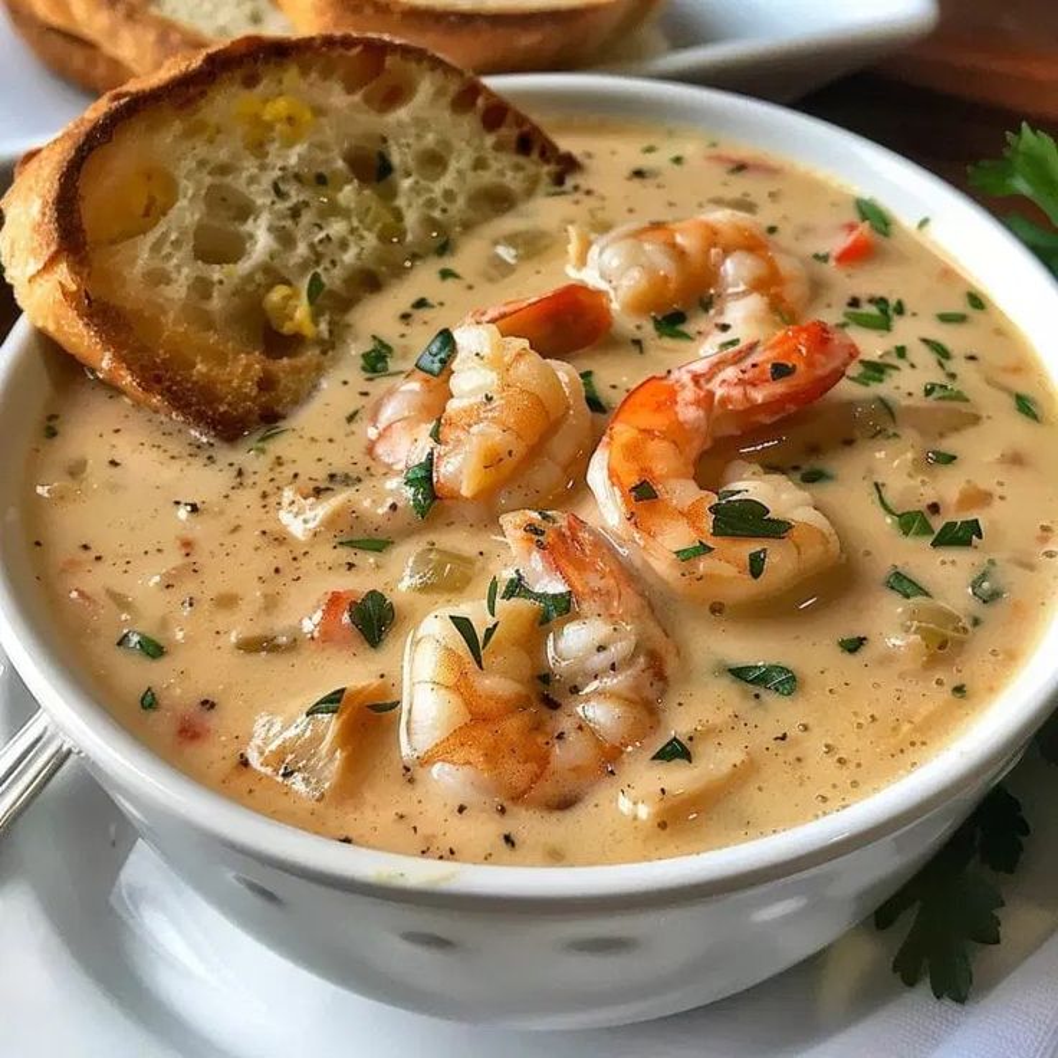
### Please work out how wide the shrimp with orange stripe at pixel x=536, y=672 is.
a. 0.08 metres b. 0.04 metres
b. 0.04 metres

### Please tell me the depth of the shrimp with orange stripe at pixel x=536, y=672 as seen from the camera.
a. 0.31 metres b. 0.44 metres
a. 0.31 metres

